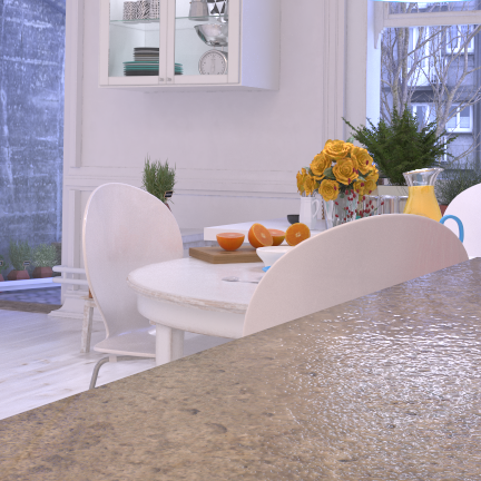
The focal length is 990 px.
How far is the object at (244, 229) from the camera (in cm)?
285.6
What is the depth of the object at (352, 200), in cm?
449.3
